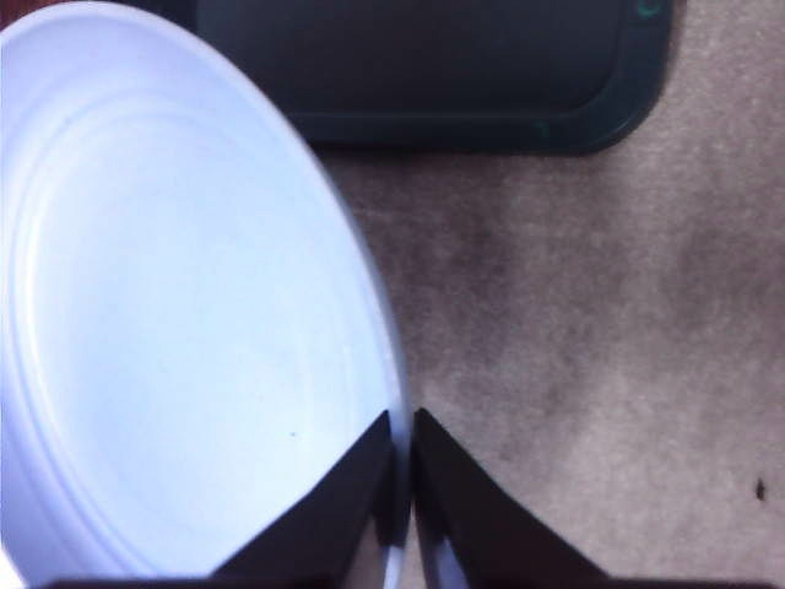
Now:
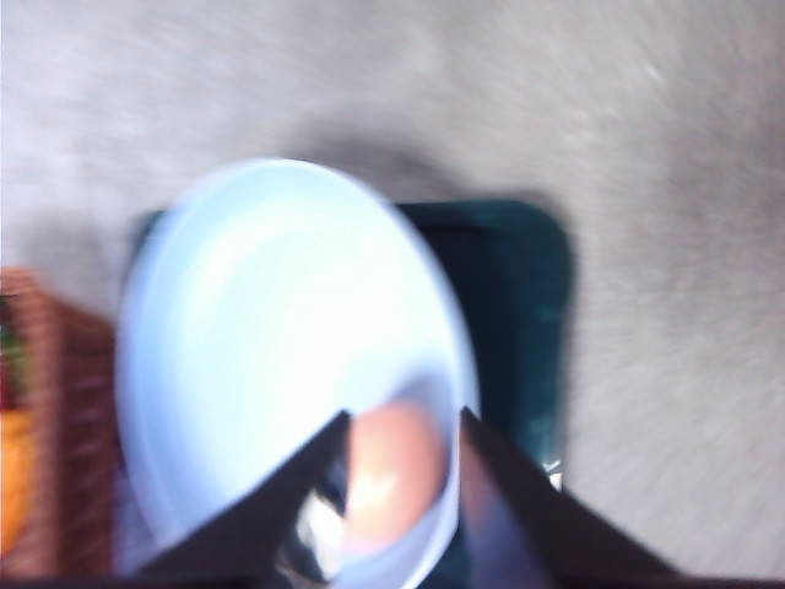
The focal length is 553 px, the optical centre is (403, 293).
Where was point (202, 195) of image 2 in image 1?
out of view
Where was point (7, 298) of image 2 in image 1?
out of view
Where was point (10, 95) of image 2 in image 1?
out of view
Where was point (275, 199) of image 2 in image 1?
out of view
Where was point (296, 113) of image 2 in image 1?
out of view
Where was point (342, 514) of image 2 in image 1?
on the gripper
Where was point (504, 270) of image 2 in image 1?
out of view
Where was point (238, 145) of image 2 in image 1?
out of view
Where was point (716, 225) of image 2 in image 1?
out of view
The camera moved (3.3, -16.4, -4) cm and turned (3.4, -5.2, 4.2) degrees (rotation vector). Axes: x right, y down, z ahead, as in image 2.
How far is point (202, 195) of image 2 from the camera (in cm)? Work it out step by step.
Match in image 1: out of view, so can't triangulate
Depth: about 25.7 cm
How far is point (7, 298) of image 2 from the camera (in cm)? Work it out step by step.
Match in image 1: out of view, so can't triangulate
Depth: about 35.8 cm
